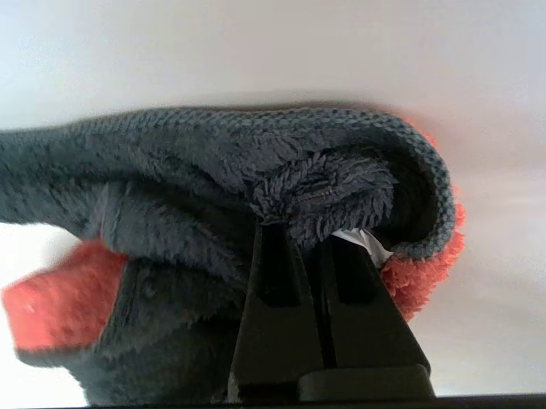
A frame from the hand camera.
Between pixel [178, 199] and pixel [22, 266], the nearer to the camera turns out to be pixel [178, 199].
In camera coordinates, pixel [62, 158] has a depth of 12 cm.
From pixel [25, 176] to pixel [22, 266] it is 5 cm.
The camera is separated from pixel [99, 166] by 12 cm.
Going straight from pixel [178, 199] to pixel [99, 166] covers 3 cm.
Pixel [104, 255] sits 13 cm from the camera.
